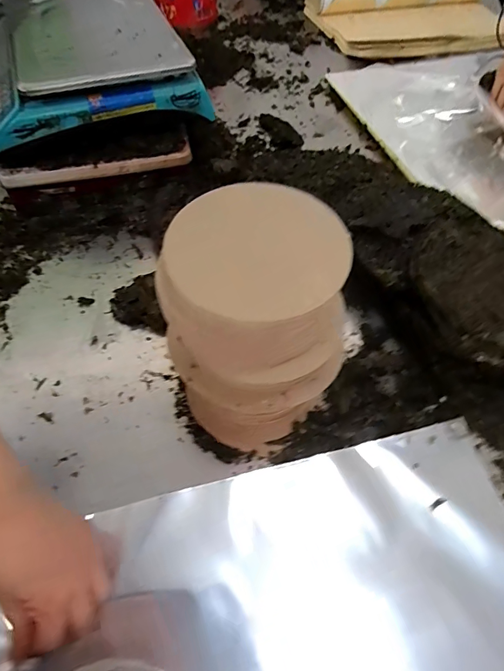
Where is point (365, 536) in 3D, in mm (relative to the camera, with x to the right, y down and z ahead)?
(109, 192, 410)

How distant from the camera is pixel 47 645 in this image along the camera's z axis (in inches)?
12.64

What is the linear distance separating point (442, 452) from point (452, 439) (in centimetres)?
2.0

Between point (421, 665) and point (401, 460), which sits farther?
point (401, 460)

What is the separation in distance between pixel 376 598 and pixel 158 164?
1.987ft

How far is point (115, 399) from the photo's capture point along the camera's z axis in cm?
47.0

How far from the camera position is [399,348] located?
0.505 metres

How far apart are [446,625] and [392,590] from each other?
4.8 cm

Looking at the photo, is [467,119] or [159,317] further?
[467,119]

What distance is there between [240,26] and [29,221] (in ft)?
2.776

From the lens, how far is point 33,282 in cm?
55.9

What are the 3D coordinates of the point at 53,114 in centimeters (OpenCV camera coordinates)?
(-26.9, -30.2, 55.0)

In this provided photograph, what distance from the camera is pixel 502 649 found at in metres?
0.360

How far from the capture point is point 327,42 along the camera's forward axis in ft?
3.224

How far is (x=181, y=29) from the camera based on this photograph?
3.277 ft

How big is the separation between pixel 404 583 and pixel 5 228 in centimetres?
65.6

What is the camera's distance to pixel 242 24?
1.051 meters

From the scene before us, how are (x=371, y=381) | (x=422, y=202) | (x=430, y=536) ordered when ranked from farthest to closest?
(x=422, y=202)
(x=371, y=381)
(x=430, y=536)

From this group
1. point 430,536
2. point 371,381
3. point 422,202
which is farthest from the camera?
point 422,202

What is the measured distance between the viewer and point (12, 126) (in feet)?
1.792

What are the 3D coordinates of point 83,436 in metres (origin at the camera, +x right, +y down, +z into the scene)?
(-0.178, 0.106, 0.448)

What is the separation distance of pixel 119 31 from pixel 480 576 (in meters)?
0.824

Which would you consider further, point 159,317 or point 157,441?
point 159,317
